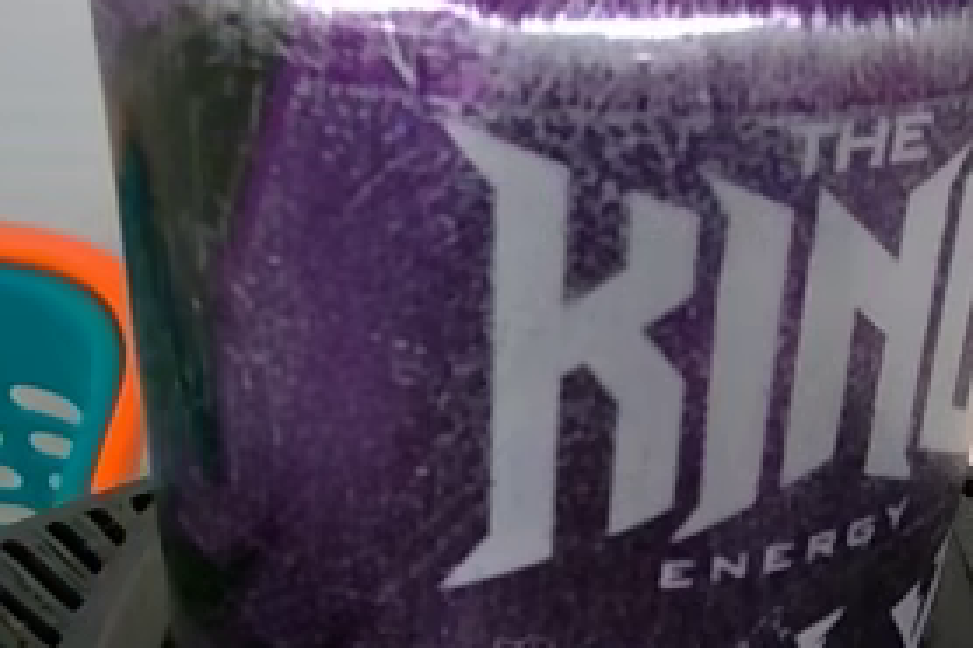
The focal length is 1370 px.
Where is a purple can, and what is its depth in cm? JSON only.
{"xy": [575, 96], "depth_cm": 6.3}
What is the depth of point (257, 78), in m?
0.066
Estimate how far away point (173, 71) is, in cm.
6.9
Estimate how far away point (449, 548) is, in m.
0.075
